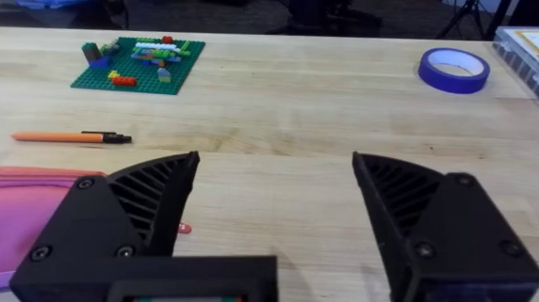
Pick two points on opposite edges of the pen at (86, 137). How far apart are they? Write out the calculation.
Physical span ≈ 14.4 cm
Edge pixels: (12, 137), (131, 137)
Span in the image = 131 − 12 = 119 px
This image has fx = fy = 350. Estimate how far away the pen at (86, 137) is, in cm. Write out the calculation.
Distance from the camera = focal length × physical span ÷ span in the image = 350 × 14.4 ÷ 119 = 42.4 cm
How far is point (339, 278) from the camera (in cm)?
29.3
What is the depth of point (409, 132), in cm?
43.4
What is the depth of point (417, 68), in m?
0.552
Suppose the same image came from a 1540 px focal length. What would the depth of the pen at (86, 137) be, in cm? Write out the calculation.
Distance from the camera = focal length × physical span ÷ span in the image = 1540 × 14.4 ÷ 119 = 186.4 cm
